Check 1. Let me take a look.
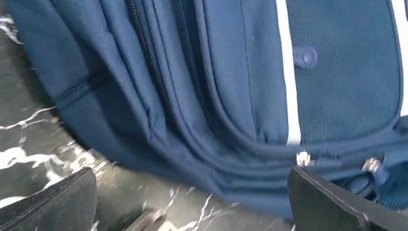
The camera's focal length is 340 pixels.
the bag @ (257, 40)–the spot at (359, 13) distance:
87 mm
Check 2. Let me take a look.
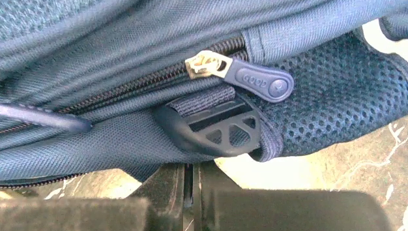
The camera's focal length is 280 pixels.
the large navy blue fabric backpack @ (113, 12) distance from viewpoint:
81 mm
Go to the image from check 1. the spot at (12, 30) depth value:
225 mm
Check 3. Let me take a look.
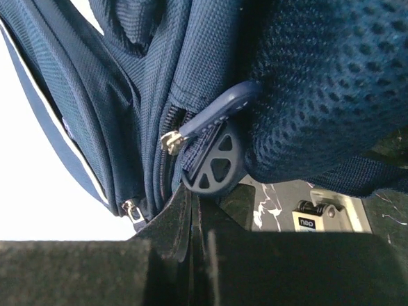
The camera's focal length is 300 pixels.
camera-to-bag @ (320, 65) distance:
82 mm
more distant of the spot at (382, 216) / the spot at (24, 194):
the spot at (24, 194)
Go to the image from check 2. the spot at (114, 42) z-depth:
86 mm
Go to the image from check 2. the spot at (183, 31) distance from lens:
87 mm
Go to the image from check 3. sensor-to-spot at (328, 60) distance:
80 mm
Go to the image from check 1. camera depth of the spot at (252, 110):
197 mm
